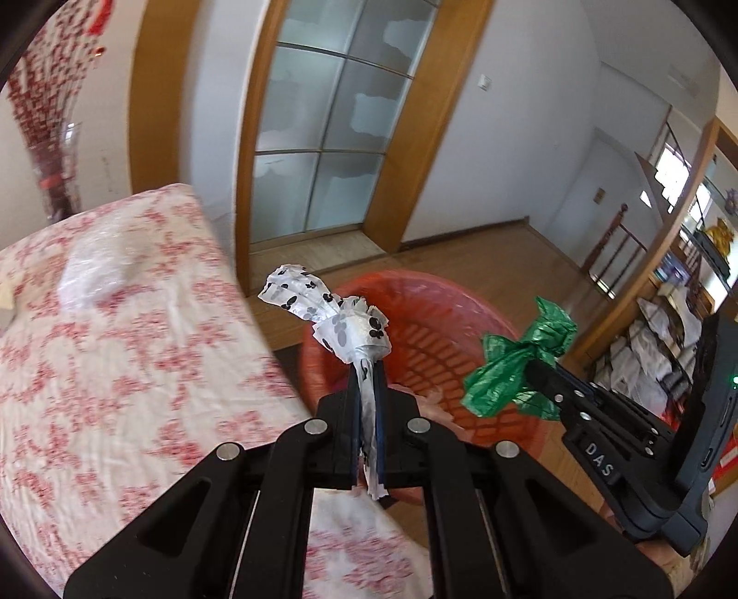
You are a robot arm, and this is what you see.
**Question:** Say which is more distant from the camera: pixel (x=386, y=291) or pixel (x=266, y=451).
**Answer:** pixel (x=386, y=291)

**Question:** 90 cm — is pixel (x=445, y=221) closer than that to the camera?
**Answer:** No.

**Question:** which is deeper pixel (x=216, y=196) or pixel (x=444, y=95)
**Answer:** pixel (x=444, y=95)

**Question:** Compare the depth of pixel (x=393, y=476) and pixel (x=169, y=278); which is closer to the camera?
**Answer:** pixel (x=393, y=476)

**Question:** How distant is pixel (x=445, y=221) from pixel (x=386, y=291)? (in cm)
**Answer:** 179.9

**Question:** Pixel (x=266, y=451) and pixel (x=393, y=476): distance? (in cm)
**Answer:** 3.6

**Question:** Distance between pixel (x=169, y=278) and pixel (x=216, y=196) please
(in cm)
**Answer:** 73.0

